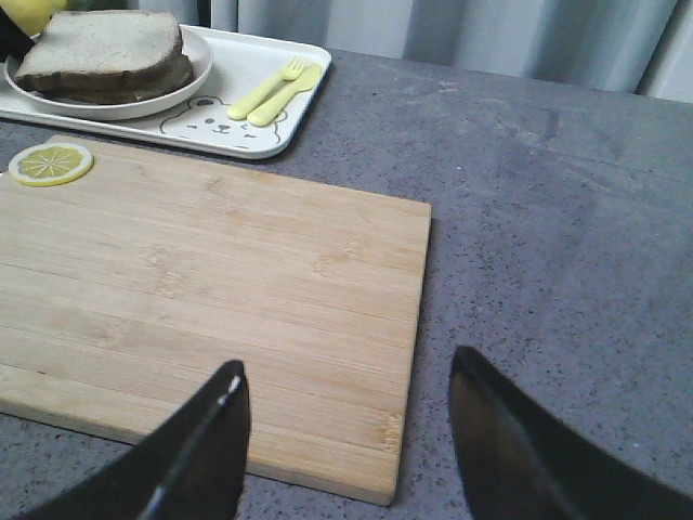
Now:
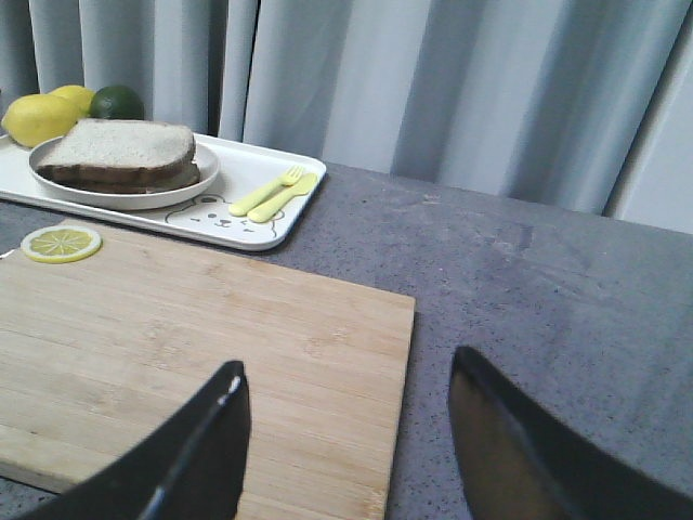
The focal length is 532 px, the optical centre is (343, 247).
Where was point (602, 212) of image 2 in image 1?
[637, 91]
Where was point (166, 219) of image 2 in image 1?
[160, 128]
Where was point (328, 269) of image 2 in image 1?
[337, 175]
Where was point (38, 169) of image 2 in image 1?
[17, 80]
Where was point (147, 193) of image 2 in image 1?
[137, 100]
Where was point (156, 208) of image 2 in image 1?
[148, 116]
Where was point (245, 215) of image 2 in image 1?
[244, 118]
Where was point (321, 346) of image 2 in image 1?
[332, 263]
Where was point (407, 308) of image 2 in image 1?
[423, 216]
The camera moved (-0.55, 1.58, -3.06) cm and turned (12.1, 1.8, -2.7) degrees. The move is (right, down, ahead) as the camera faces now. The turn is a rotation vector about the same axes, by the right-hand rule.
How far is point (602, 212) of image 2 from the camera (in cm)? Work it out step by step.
In image 1: (637, 91)
Lens distortion: small
Without the rotation = (637, 91) rotated by (-12.1, -1.8, 2.7) degrees = (610, 222)
Disparity in y = 222 - 212 = 10 px
Pixels from centre = 222 - 247 = -25 px
Depth = (focal length * move down - pixels from centre * move ahead) / disparity = (532 * 1.58 - (-25) * (-3.06)) / 10 = (840.56 - 76.5) / 10 = 764.06 / 10 = 76.4 cm
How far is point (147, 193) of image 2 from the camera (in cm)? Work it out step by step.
In image 1: (137, 100)
Lens distortion: small
Without the rotation = (137, 100) rotated by (-12.1, -1.8, 2.7) degrees = (130, 205)
Disparity in x = 130 - 147 = -17 px
Pixels from centre = 130 - 343 = -213 px
Depth = (focal length * move right - pixels from centre * move ahead) / disparity = (532 * (-0.55) - (-213) * (-3.06)) / (-17) = (-292.6 - 651.78) / (-17) = -944.38 / (-17) = 55.6 cm
